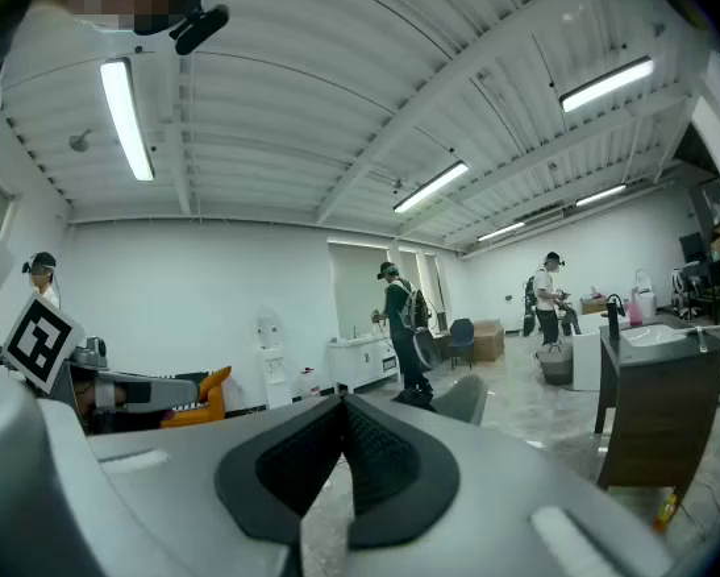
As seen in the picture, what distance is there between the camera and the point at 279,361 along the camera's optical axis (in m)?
2.20

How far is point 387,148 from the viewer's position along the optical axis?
1.76 meters

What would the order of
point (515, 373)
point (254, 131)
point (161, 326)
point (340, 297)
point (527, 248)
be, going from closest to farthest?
point (254, 131) → point (161, 326) → point (515, 373) → point (340, 297) → point (527, 248)

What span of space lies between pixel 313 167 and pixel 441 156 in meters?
1.57

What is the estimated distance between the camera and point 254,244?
2606 millimetres

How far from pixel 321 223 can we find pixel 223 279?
1696 millimetres

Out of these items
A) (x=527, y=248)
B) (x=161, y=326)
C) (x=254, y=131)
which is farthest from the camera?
(x=527, y=248)

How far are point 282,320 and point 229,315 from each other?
0.70 metres

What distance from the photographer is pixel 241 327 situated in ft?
7.44

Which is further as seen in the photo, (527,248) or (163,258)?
(527,248)

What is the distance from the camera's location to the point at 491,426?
4.259 ft

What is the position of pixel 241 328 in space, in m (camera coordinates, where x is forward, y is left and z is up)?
(2.265, 1.509, -0.508)

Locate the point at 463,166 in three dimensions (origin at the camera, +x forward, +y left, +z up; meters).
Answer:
(1.922, -1.163, 1.346)

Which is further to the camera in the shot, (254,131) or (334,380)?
(334,380)

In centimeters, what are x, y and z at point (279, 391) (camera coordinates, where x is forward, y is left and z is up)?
(209.6, 94.7, -123.7)

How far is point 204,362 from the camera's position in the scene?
75.50 inches

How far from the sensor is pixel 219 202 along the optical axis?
87.14 inches

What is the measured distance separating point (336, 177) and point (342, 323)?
2.14m

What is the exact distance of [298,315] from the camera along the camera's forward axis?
2.73 metres

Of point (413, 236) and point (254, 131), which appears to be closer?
point (254, 131)

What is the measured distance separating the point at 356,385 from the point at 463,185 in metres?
3.39

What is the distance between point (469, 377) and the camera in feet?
2.43

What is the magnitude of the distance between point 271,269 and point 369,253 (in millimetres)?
1957
